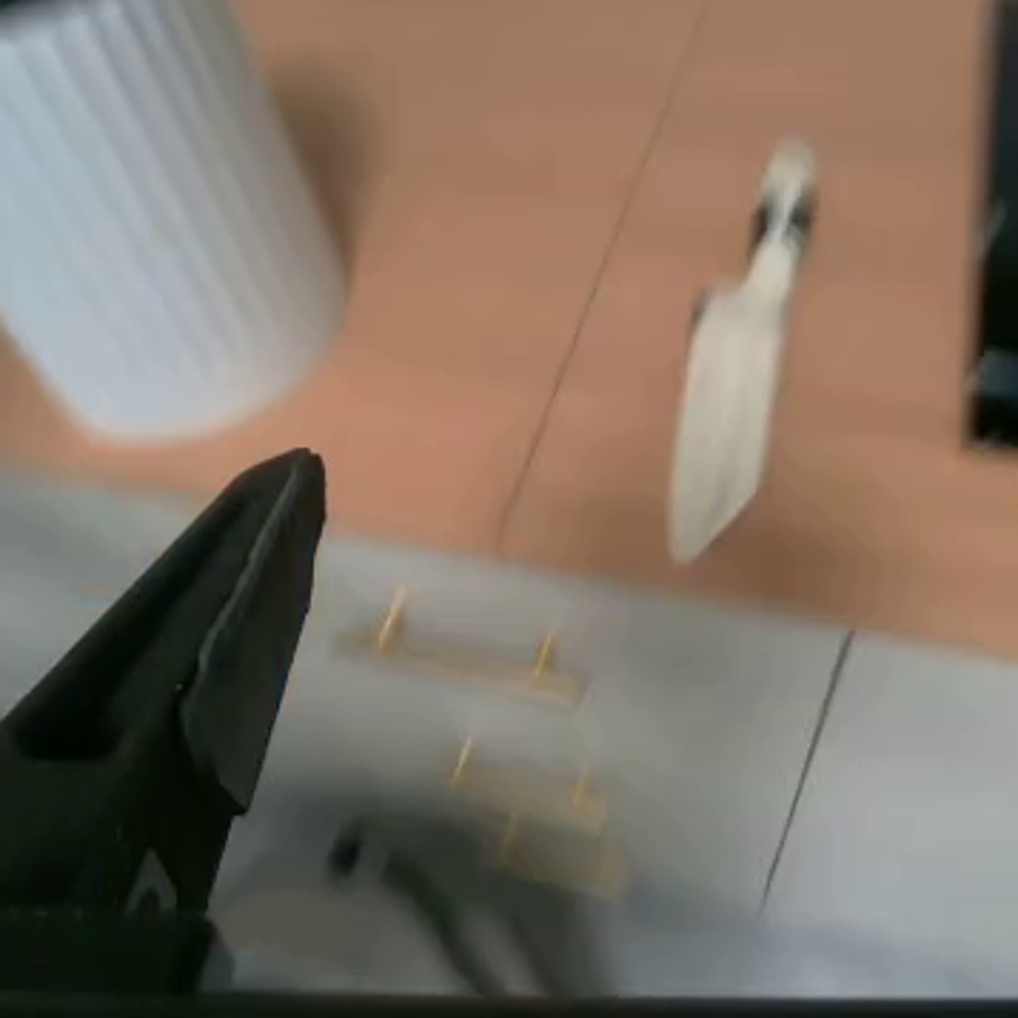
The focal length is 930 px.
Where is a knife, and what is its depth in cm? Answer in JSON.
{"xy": [739, 377], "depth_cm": 44.4}
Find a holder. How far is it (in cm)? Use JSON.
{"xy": [81, 203], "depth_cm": 33.2}
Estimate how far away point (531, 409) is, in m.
0.456
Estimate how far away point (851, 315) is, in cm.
47.9
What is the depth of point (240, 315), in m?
0.412
